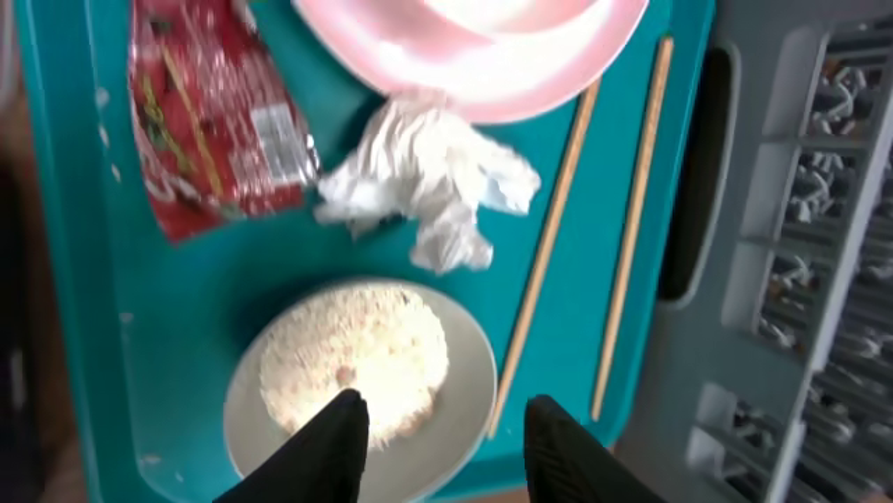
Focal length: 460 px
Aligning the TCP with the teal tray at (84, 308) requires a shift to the left.
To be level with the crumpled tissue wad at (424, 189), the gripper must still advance 9.0 cm.
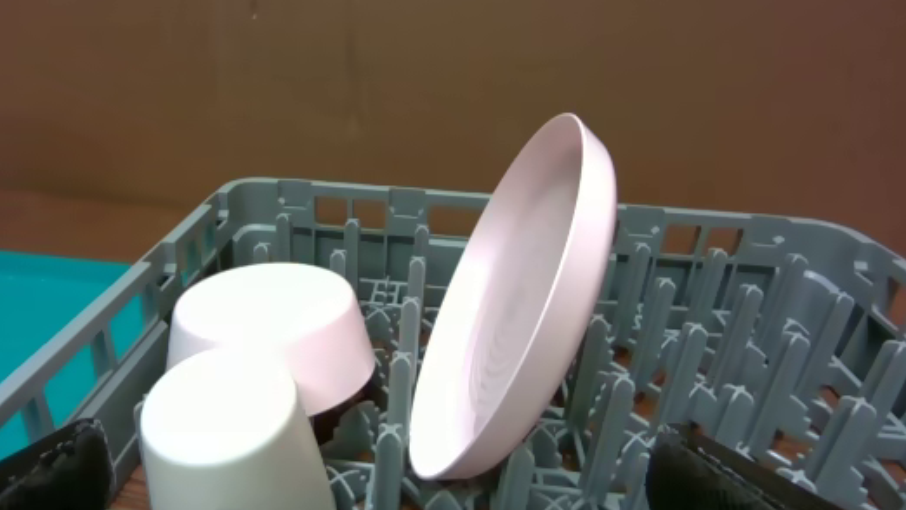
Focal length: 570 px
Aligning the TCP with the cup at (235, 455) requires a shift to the left.
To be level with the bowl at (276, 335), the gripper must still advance 16.3 cm.
